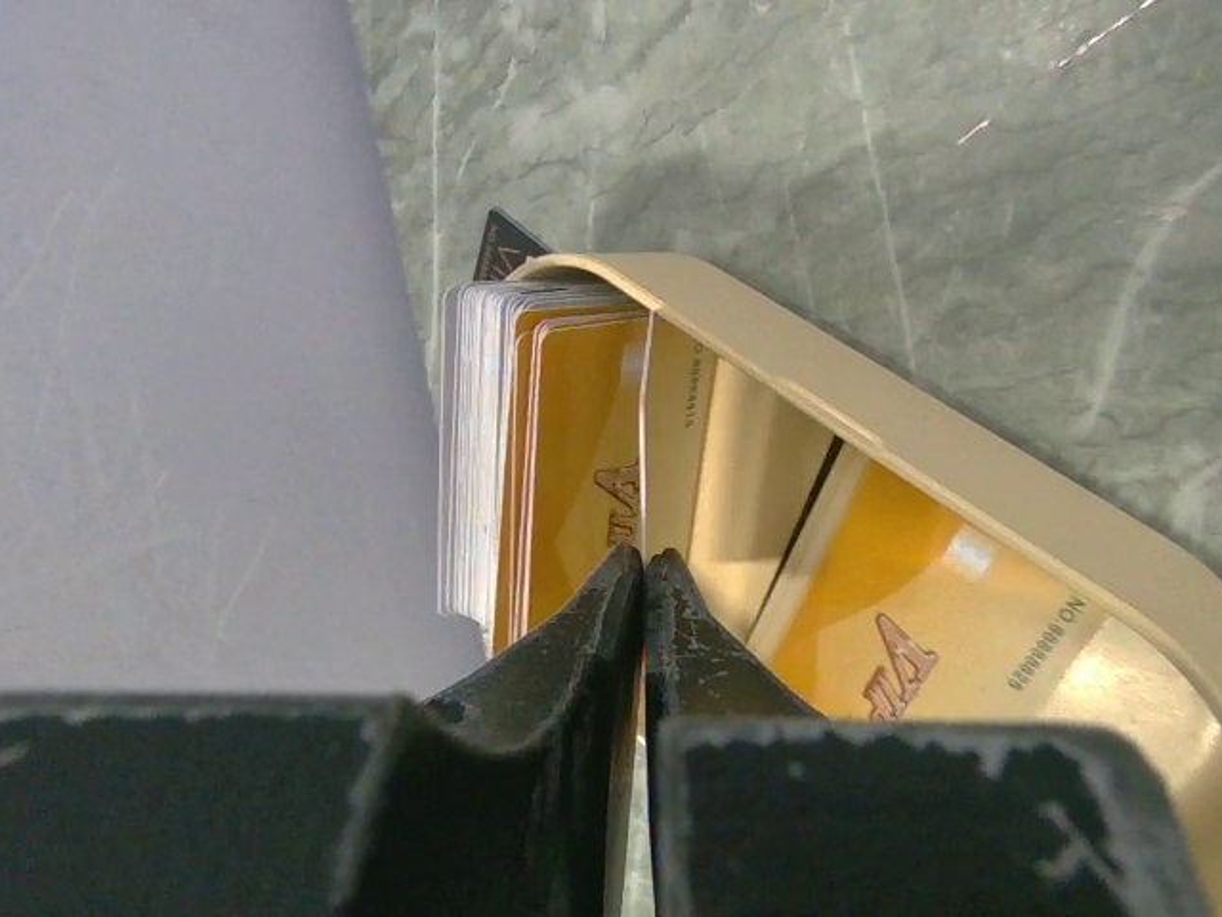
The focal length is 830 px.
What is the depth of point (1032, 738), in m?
0.034
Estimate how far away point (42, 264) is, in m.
0.239
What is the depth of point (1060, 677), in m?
0.165
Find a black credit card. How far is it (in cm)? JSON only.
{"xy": [501, 247], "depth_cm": 26.0}
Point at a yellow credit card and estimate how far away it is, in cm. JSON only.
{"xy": [917, 625], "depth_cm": 18.1}
